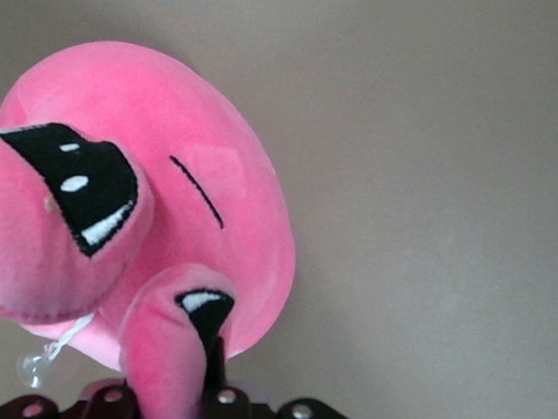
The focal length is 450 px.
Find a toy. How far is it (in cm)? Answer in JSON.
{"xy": [116, 205], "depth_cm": 12.8}
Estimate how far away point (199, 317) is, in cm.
13.3
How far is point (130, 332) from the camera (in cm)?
12.6
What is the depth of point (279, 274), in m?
0.227
